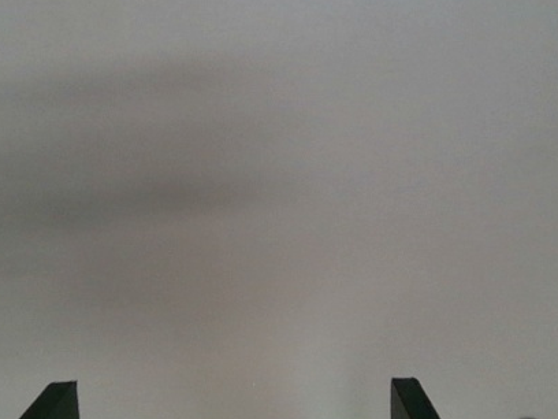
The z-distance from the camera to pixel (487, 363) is 63.1 cm.
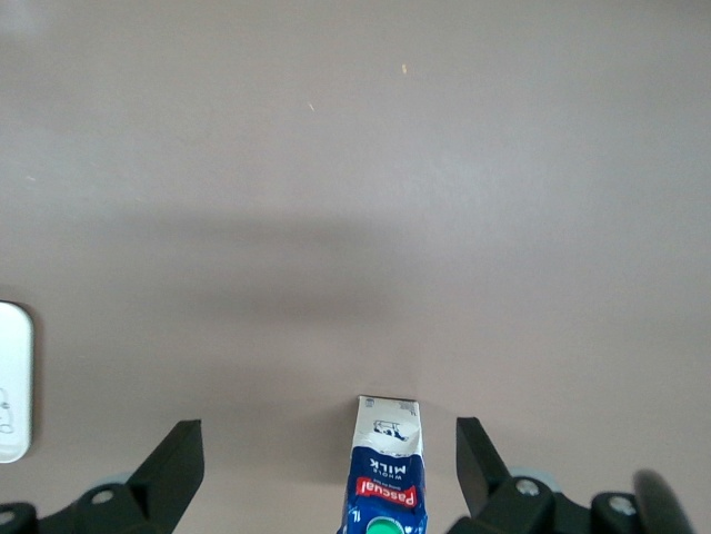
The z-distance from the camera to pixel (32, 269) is 54.2 cm.
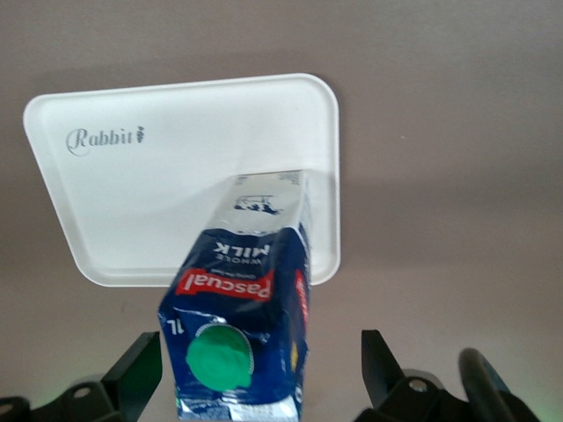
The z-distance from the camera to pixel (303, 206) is 27.2 cm.
